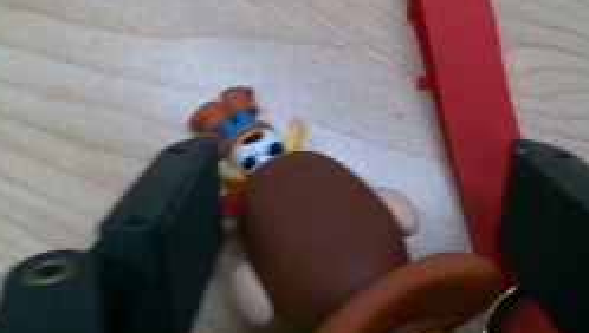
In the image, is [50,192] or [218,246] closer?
[218,246]

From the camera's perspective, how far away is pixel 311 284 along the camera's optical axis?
80 mm

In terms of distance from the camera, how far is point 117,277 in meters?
0.06

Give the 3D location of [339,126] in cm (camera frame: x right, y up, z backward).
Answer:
(1.1, 0.9, -12.0)

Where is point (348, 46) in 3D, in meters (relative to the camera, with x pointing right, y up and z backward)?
(0.014, 0.030, -0.129)

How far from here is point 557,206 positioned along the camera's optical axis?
7.2 centimetres

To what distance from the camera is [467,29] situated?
0.388 feet

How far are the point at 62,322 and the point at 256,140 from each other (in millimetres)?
53

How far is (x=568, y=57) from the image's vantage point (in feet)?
0.42

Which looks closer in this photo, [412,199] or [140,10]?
[412,199]

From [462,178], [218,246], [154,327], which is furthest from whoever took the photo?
[462,178]

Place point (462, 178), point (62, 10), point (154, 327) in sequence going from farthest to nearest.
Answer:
point (62, 10) > point (462, 178) > point (154, 327)

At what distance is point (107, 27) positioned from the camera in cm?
13.1

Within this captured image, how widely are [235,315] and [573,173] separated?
0.07 m

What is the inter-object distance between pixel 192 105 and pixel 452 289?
0.245ft

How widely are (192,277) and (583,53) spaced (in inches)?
4.45

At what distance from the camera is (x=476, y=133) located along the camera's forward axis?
11.1cm

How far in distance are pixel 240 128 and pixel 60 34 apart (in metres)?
0.06

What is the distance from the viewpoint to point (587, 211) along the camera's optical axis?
2.58 inches

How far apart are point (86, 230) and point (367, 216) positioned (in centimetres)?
6.2

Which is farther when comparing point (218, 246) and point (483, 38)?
point (483, 38)

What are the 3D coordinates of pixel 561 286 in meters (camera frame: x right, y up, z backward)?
(0.038, -0.017, -0.071)

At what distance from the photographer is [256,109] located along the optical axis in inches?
4.63
